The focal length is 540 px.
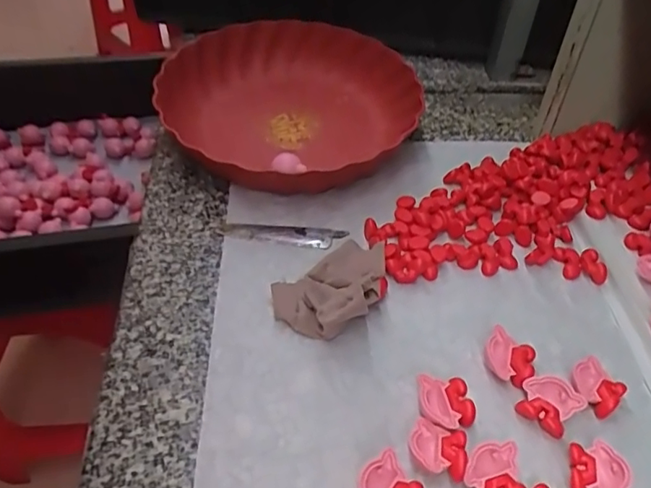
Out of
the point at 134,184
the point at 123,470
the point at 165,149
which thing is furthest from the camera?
the point at 134,184

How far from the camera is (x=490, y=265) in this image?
42.5 centimetres

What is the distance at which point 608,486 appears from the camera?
298 mm

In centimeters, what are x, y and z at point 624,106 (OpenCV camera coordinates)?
(28.9, -13.3, 49.8)

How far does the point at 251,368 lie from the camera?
0.360 meters

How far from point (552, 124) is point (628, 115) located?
0.071 m

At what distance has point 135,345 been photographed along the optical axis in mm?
371

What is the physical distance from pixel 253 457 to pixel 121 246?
379 mm

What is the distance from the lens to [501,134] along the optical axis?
21.91 inches

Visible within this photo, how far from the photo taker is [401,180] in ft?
1.597

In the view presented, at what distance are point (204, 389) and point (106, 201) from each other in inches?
19.97

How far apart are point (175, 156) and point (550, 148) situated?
13.76 inches

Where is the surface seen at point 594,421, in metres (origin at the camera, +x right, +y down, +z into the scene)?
(0.174, 0.115, 0.336)

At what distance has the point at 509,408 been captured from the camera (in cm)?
34.3

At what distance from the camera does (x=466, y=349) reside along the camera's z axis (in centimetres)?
37.7

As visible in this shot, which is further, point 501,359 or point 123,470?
point 501,359

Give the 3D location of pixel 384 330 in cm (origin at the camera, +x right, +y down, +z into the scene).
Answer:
(4.3, 6.3, 38.8)

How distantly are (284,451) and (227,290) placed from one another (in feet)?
0.425

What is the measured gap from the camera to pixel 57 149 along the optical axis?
88.6cm

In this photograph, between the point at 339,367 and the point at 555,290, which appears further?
the point at 555,290

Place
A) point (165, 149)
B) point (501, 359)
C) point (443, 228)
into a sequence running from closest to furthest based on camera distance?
point (501, 359), point (443, 228), point (165, 149)

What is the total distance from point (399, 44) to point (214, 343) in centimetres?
57.2

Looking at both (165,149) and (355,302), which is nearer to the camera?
(355,302)
